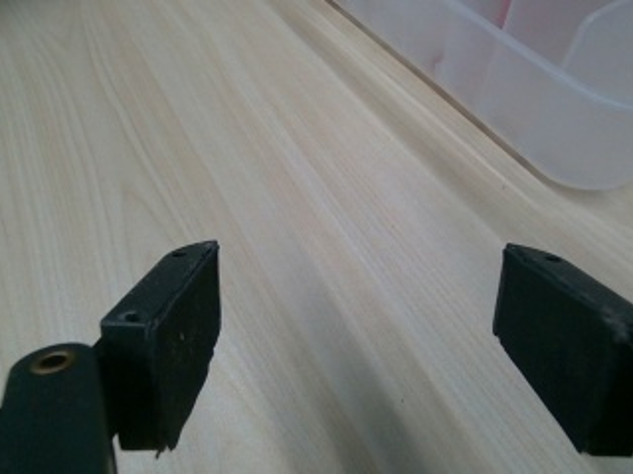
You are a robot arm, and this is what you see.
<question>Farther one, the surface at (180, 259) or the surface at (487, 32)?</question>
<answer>Checking the surface at (180, 259) against the surface at (487, 32), the farther from the camera turns out to be the surface at (487, 32).</answer>
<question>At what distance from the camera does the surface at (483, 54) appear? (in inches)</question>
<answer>From the lens, the surface at (483, 54) is about 6.1 inches away.</answer>
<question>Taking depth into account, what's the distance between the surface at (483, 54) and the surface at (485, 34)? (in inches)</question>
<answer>The 3D distance between the surface at (483, 54) and the surface at (485, 34) comes to 0.3 inches.</answer>
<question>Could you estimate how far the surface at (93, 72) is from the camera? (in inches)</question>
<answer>Looking through the camera, the surface at (93, 72) is about 9.8 inches away.</answer>
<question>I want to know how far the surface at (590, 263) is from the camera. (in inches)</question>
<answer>From the lens, the surface at (590, 263) is about 6.0 inches away.</answer>
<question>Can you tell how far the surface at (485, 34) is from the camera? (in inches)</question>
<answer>The distance between the lens and the surface at (485, 34) is 5.8 inches.</answer>
